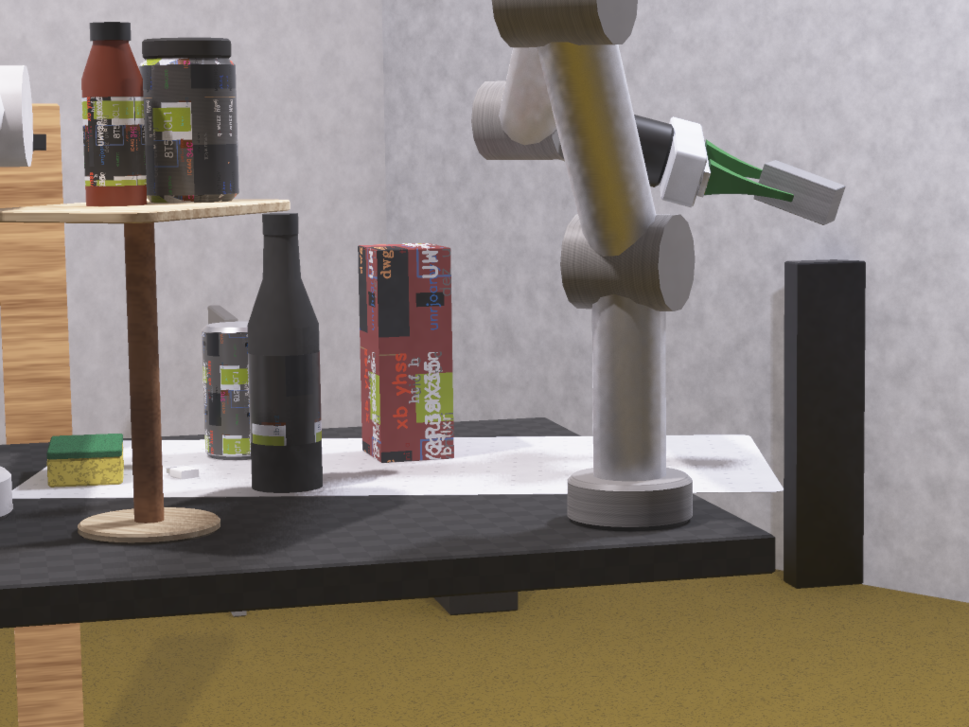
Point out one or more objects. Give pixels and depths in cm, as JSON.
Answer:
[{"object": "bottle", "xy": [284, 369], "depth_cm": 167.8}, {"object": "block", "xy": [805, 191], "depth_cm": 184.2}]

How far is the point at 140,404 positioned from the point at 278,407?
18.2 cm

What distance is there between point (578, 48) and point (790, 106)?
3.811 meters

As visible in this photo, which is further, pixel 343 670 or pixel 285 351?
pixel 343 670

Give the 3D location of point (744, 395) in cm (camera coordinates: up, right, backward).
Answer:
(-8.3, 68.1, -532.0)

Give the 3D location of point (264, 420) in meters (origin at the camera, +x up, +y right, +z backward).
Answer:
(-0.048, -0.183, -1.687)

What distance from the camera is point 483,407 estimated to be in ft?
19.669

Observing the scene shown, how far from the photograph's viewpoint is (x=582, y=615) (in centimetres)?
483.5

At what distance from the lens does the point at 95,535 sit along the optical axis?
4.930 feet

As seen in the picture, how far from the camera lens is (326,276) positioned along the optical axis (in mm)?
6050

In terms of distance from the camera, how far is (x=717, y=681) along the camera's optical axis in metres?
4.258

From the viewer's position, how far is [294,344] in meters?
1.678

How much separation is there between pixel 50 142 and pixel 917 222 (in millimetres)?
2478

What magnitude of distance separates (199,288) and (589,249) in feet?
14.076

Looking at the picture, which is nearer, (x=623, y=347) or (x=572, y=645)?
(x=623, y=347)

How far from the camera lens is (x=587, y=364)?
5.693 metres

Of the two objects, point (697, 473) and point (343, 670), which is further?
point (343, 670)

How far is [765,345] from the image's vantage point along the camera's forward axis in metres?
5.257
